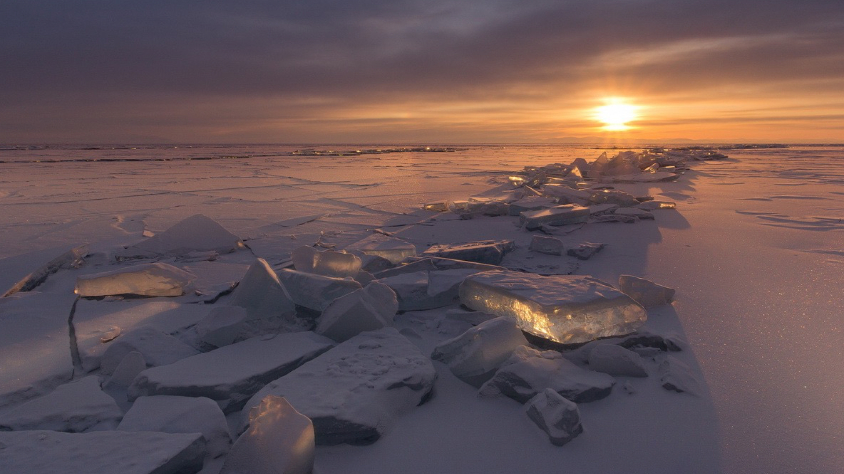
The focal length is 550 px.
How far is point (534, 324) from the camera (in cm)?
313.8
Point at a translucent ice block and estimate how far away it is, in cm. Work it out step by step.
Position in the image: (554, 304)
Edge pixels: (460, 288), (644, 320)
Apparent span = √((644 - 460)² + (320 - 288)²) = 187 px
Actual span ≈ 108.3 cm
Distance = focal length × actual span / apparent span = 550 × 108.3 / 187 = 318.5 cm
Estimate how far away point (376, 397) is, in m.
2.50
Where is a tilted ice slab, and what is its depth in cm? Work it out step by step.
Position in the image: (231, 369)
Edge pixels: (128, 395), (332, 344)
Apparent span = √((332 - 128)² + (395 - 344)²) = 210 px
Actual span ≈ 106.2 cm
Distance = focal length × actual span / apparent span = 550 × 106.2 / 210 = 278.1 cm
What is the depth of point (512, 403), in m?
2.61
